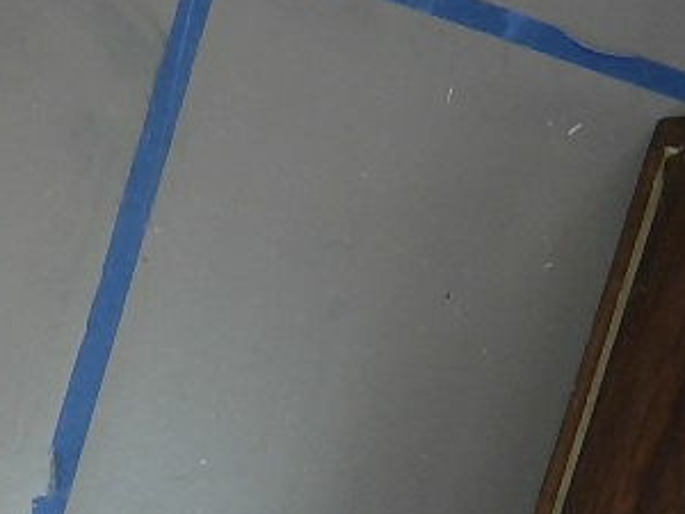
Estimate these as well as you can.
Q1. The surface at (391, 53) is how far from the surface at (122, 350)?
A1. I'd say 13.0 centimetres.

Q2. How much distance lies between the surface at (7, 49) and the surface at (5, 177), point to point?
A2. roughly 3.9 centimetres

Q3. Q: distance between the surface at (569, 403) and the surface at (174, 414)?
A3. My estimate is 13.5 centimetres.

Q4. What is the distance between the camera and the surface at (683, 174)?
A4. 34.8 centimetres from the camera.

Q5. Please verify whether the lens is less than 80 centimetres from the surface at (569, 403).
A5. yes

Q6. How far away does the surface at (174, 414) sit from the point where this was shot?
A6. 34.0 centimetres or so.

